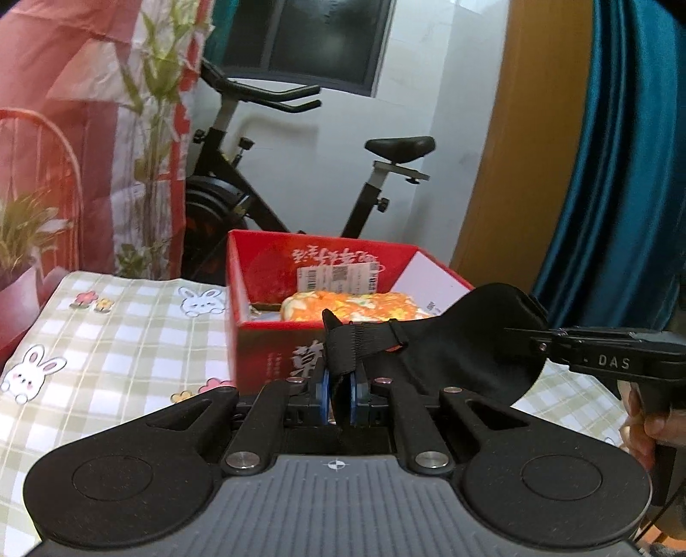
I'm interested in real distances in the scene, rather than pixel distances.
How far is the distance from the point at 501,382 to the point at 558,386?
1.203 ft

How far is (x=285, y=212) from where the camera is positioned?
1345 millimetres

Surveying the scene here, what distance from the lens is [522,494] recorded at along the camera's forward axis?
4.3 centimetres

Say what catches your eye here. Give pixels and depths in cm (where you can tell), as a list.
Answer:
- black eye mask (485, 343): 20.8 cm
- red box (266, 343): 24.2 cm
- exercise bike (254, 196): 106.1 cm
- blue curtain (622, 172)

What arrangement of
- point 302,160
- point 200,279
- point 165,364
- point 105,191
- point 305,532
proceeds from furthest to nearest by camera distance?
1. point 302,160
2. point 200,279
3. point 105,191
4. point 165,364
5. point 305,532

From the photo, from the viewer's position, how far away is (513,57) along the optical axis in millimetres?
596

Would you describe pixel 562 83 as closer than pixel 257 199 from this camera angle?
Yes

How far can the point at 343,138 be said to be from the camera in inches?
48.65

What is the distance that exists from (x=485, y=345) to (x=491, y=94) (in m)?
0.907

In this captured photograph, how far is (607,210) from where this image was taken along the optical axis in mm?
667

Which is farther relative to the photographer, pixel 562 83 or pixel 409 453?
pixel 562 83

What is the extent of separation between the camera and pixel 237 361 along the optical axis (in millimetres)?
244

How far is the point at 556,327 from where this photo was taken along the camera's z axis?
86.0 centimetres

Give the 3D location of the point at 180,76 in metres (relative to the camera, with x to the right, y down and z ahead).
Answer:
(-0.427, -0.578, 0.654)

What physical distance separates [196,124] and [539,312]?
1.203 meters

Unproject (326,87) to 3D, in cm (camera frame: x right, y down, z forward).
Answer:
(-5.1, -85.3, 117.3)

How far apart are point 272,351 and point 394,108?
1275 mm

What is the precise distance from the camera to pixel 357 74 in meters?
1.220
